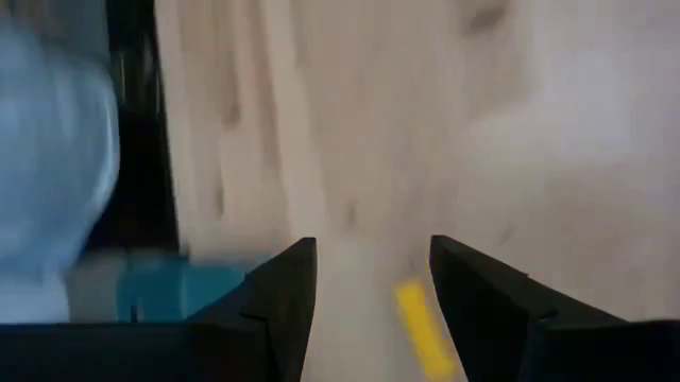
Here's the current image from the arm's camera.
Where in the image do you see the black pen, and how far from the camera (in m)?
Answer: no black pen in this image
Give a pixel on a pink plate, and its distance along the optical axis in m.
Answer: not in frame
